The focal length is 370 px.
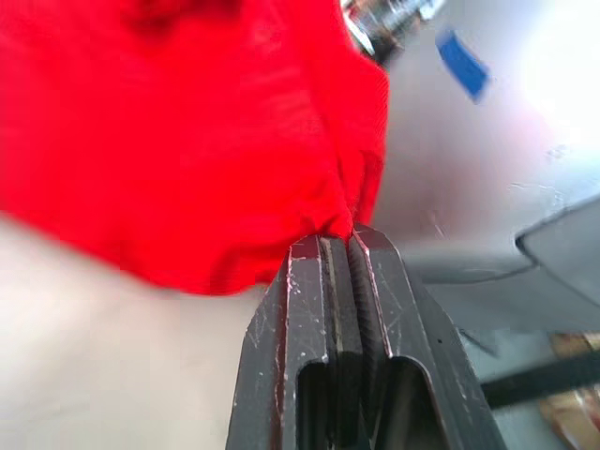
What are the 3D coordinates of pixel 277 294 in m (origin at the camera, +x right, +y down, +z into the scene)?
(-0.004, 0.013, 0.068)

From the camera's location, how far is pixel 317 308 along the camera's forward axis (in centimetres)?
6.1

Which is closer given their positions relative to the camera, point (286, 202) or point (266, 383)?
point (266, 383)

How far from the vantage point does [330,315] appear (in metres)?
0.06

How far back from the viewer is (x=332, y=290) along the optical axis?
0.07 m

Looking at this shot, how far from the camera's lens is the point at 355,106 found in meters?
0.10

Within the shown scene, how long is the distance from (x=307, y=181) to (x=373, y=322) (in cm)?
4.6

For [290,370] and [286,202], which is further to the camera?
[286,202]

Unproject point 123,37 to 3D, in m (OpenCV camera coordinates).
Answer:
(-0.073, -0.077, 0.151)

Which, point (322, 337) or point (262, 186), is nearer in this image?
point (322, 337)

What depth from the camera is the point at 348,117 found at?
0.326ft

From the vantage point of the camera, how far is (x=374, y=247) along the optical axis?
0.07 meters

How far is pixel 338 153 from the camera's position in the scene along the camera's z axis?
3.76 inches

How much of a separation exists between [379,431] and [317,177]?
57 mm

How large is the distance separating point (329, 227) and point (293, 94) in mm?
48

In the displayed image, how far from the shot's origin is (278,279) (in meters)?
0.07

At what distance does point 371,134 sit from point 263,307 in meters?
0.06

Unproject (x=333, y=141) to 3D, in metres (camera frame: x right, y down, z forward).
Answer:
(0.009, -0.022, 0.098)

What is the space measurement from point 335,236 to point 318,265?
14mm

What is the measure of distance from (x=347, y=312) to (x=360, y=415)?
1.7 cm

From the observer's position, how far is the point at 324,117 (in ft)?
0.34
